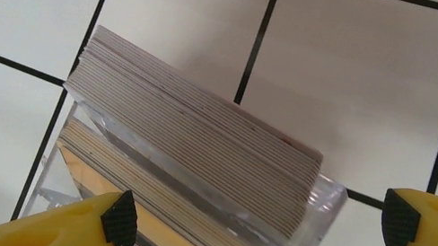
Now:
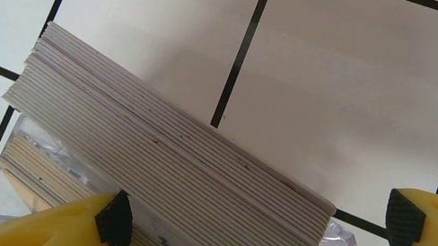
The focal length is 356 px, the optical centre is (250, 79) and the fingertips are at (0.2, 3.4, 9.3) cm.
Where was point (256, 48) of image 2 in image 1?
[263, 54]
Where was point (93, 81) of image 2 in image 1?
[133, 69]
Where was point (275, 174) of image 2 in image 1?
[275, 132]
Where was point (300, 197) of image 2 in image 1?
[295, 151]
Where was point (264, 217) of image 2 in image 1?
[267, 166]
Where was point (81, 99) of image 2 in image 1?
[124, 83]
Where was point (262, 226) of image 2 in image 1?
[265, 173]
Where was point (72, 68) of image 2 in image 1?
[116, 60]
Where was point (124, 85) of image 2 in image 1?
[157, 71]
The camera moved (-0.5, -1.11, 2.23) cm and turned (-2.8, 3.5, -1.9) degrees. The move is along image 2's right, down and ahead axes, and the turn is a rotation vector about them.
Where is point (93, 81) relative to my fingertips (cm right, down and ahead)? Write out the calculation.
Match in image 1: (133, 69)
Lens distortion: small
Corrected for the turn = (133, 69) rotated by (2.8, -3.5, 1.9) degrees = (109, 47)
Disparity in y = 47 - 81 = -34 px
Pixels from centre = 47 - 79 = -32 px
Depth = (focal length * move down - pixels from centre * move ahead) / disparity = (356 * (-1.11) - (-32) * 2.23) / (-34) = (-395.16 - (-71.36)) / (-34) = -323.8 / (-34) = 9.5 cm
Right of the camera = (x - centre x) * depth / focal length = (93 - 250) * 9.5 / 356 = -4.2 cm
Down from the camera = (y - centre y) * depth / focal length = (81 - 79) * 9.5 / 356 = 0.1 cm
Offset = (right, down, depth) - fingertips = (-4.2, 0.1, 9.5) - (0.2, 3.4, 9.3) = (-4.4, -3.3, 0.2) cm
Between the fingers? no
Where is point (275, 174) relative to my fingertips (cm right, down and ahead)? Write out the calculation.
Match in image 1: (275, 132)
Lens distortion: small
Corrected for the turn = (275, 132) rotated by (2.8, -3.5, 1.9) degrees = (252, 115)
Disparity in y = 115 - 174 = -59 px
Pixels from centre = 115 - 79 = 36 px
Depth = (focal length * move down - pixels from centre * move ahead) / disparity = (356 * (-1.11) - 36 * 2.23) / (-59) = (-395.16 - 80.28) / (-59) = -475.44 / (-59) = 8.1 cm
Right of the camera = (x - centre x) * depth / focal length = (275 - 250) * 8.1 / 356 = 0.6 cm
Down from the camera = (y - centre y) * depth / focal length = (174 - 79) * 8.1 / 356 = 2.2 cm
Offset = (right, down, depth) - fingertips = (0.6, 2.2, 8.1) - (0.2, 3.4, 9.3) = (0.4, -1.2, -1.2) cm
Between the fingers? maybe
